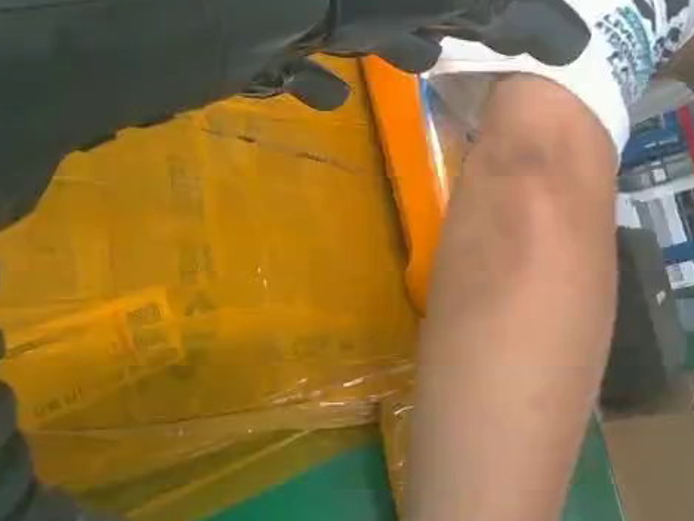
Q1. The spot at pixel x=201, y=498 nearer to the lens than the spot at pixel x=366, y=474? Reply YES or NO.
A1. YES

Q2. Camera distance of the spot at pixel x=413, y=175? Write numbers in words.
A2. Eighteen inches

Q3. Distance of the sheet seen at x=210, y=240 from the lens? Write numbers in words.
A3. Thirteen inches

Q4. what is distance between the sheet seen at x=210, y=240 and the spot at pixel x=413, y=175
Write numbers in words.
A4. Seven inches

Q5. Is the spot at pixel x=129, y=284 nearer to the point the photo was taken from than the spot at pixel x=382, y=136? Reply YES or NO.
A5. YES

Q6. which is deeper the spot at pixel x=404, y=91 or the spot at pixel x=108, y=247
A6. The spot at pixel x=404, y=91

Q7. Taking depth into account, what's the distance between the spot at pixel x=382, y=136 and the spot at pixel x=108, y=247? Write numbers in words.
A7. Ten inches

